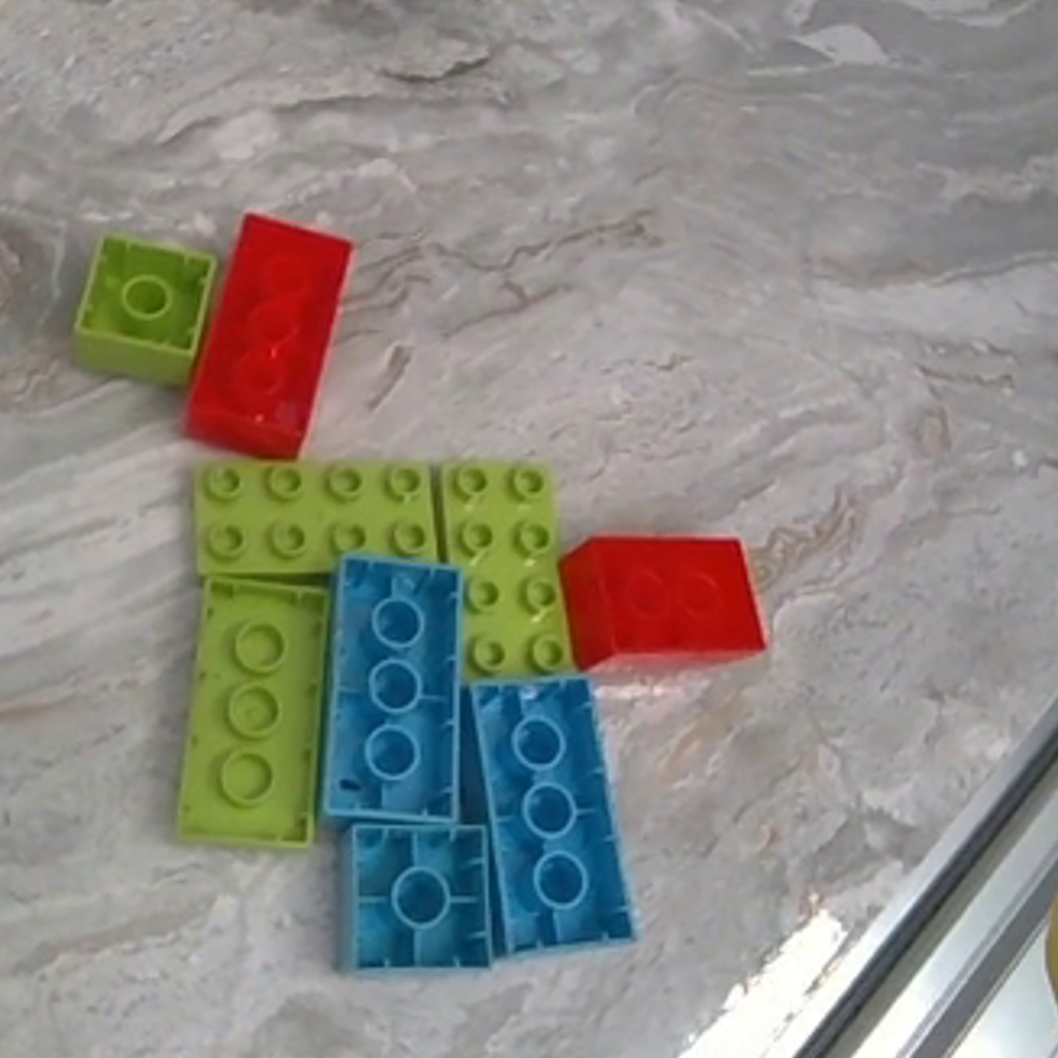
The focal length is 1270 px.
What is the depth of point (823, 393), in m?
0.40
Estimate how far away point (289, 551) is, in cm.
32.5
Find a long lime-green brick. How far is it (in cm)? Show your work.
Location: (250, 752)
Opposite edges: (244, 844), (264, 582)
Size in the image = sqrt((264 - 244)**2 + (844 - 582)**2) = 263 px
Physical size ~ 6.4 cm
Distance from the camera = focal length * physical size / size in the image = 1270 * 6.4 / 263 = 30.9 cm
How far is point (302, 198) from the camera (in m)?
0.39
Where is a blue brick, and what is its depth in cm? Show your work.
Location: (389, 768)
Opposite edges: (389, 819), (400, 561)
Size in the image = sqrt((400 - 389)**2 + (819 - 561)**2) = 258 px
Physical size ~ 6.4 cm
Distance from the camera = focal length * physical size / size in the image = 1270 * 6.4 / 258 = 31.5 cm
